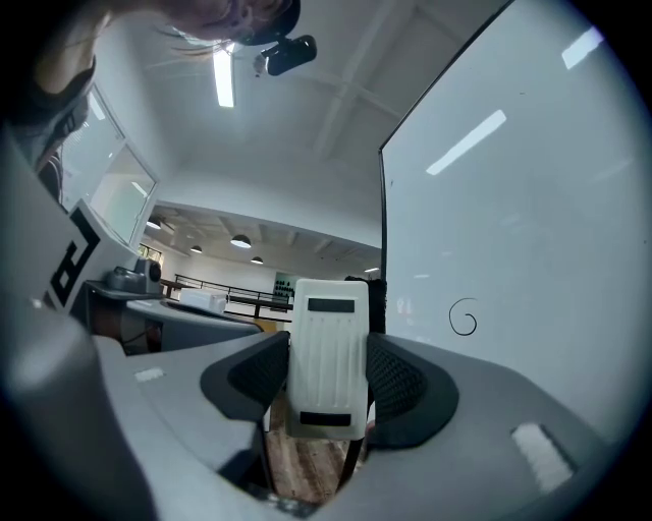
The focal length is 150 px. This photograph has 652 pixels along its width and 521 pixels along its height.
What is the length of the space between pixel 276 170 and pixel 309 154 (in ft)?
2.057

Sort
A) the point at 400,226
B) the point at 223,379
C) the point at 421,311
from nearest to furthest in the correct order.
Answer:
the point at 223,379
the point at 421,311
the point at 400,226

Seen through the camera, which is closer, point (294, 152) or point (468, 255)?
point (468, 255)

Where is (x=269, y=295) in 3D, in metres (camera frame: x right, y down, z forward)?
(-1.583, 1.000, 3.994)

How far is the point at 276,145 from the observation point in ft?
6.532

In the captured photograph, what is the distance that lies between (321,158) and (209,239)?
11.356ft

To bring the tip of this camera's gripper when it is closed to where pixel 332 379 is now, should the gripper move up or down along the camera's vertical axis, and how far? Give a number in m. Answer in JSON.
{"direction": "down", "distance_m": 0.023}

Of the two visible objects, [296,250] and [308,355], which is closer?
[308,355]

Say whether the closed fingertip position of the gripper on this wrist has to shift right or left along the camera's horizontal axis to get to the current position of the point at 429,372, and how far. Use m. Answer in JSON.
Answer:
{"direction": "right", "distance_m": 0.045}

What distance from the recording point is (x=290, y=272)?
13.455ft

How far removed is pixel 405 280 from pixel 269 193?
2235mm

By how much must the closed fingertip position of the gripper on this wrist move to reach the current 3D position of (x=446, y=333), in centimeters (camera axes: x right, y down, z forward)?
(19.2, 6.2, 8.3)

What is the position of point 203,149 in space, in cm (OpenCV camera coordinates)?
(-196.6, -174.8, 172.0)

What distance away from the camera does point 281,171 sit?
6.970ft

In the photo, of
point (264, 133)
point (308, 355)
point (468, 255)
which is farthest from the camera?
point (264, 133)

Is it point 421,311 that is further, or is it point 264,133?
point 264,133

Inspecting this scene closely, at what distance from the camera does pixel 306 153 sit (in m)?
2.229

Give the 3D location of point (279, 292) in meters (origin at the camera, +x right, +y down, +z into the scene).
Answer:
(-1.323, 0.929, 4.102)

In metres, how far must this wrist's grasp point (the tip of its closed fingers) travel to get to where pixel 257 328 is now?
0.056

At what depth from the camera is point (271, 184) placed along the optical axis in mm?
2061

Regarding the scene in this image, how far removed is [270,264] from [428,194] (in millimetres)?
4060

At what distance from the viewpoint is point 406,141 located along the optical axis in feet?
1.134

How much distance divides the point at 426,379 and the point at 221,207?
2409mm

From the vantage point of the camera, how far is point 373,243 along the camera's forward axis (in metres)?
2.588

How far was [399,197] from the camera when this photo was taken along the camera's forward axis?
1.181ft

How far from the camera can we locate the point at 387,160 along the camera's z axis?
17.20 inches

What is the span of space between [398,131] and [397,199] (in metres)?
0.261
